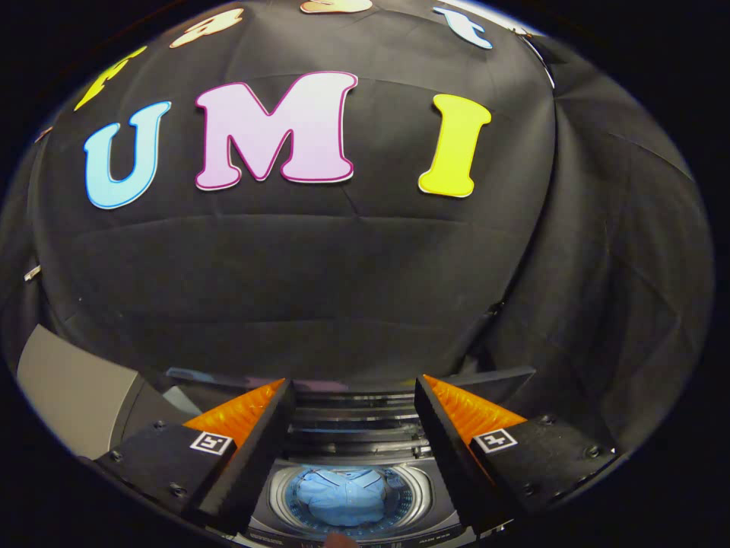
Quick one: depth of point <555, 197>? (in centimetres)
Roughly 50.9 centimetres from the viewpoint.
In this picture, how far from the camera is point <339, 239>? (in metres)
Approximately 0.553 metres.
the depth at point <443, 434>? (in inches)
About 3.3 inches from the camera.
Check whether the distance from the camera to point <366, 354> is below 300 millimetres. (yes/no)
No
